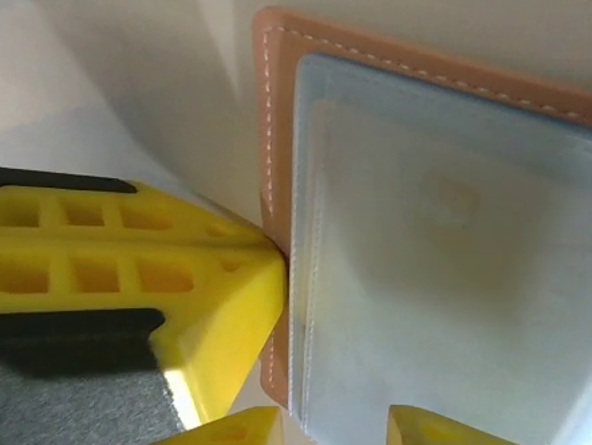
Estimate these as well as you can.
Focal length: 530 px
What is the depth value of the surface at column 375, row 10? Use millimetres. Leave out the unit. 81
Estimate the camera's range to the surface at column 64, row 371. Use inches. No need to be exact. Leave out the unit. 3
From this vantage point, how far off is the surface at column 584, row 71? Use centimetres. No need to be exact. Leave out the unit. 6
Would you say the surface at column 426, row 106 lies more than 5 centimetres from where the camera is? Yes.
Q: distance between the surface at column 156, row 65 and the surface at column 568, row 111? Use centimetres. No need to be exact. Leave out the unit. 9
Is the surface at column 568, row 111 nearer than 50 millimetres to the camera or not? No.
